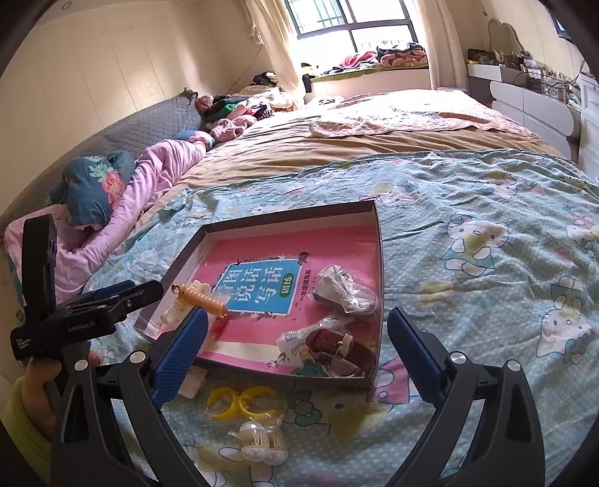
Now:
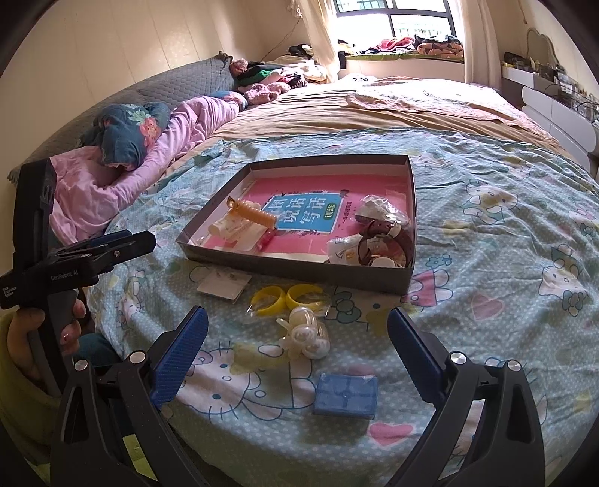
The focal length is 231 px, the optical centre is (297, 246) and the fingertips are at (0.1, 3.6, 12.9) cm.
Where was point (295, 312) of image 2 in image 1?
[244, 430]
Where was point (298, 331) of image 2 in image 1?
[247, 451]
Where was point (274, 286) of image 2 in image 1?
[228, 388]
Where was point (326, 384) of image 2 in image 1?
out of view
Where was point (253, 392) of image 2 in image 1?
out of view
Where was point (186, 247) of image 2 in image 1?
[144, 335]
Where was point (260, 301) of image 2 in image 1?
[216, 402]
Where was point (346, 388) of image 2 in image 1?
out of view
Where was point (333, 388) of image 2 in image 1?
out of view
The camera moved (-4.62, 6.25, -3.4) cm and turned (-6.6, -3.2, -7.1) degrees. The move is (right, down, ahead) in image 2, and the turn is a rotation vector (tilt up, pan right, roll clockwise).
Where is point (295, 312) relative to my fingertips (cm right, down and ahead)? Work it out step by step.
In image 1: (244, 430)
Lens distortion: too large to triangulate
Depth ~ 17.8 cm
Right of the camera = (x - centre x) * depth / focal length = (295 - 297) * 17.8 / 231 = -0.2 cm
Down from the camera = (y - centre y) * depth / focal length = (312 - 246) * 17.8 / 231 = 5.1 cm
Offset = (right, down, depth) - fingertips = (-0.2, 5.1, 17.8) - (0.1, 3.6, 12.9) = (-0.3, 1.5, 4.9) cm
Would the fingertips close on that exact spot? no
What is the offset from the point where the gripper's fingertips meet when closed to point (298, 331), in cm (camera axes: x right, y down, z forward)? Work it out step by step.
In image 1: (247, 451)
Lens distortion: too large to triangulate
Depth ~ 16.4 cm
Right of the camera ~ 0.1 cm
Down from the camera ~ 6.4 cm
Offset = (right, down, depth) - fingertips = (0.1, 6.4, 16.4) - (0.1, 3.6, 12.9) = (0.0, 2.8, 3.5) cm
Would the fingertips close on that exact spot? no
